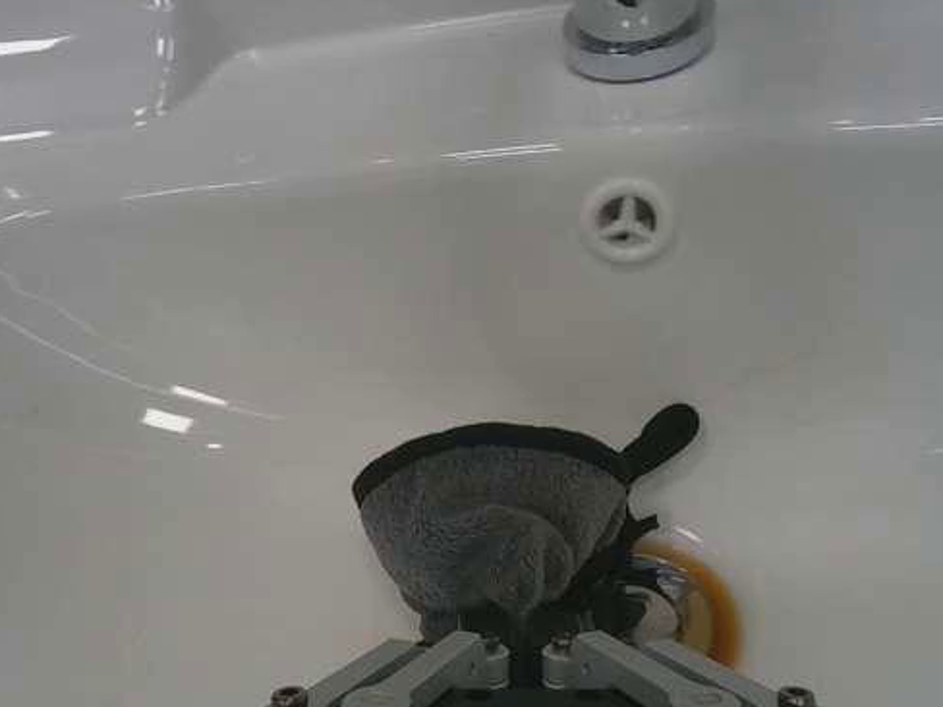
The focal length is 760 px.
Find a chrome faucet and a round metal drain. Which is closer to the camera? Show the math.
Chrome faucet: pixel (638, 26), depth ≈ 23.7 cm
Round metal drain: pixel (692, 592), depth ≈ 26.5 cm
Compare the depths: 23.7 < 26.5
Closer to the camera: chrome faucet
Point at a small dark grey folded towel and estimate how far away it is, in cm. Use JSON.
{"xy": [487, 514], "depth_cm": 20.6}
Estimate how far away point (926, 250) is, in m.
0.22
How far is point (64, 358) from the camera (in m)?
0.28
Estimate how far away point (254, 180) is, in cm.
26.6
